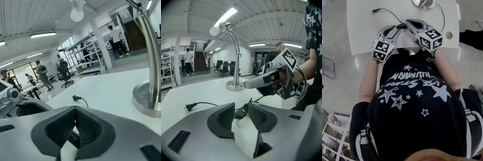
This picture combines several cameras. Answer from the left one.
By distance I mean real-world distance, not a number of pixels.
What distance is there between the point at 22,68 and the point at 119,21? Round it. 7.4 m
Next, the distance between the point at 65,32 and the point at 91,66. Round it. 2.5 m
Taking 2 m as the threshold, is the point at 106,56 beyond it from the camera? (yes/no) Yes
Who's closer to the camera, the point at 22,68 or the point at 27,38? The point at 27,38
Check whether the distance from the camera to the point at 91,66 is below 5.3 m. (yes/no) Yes
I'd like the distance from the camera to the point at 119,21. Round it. 3.3 m
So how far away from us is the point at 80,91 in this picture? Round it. 0.4 m
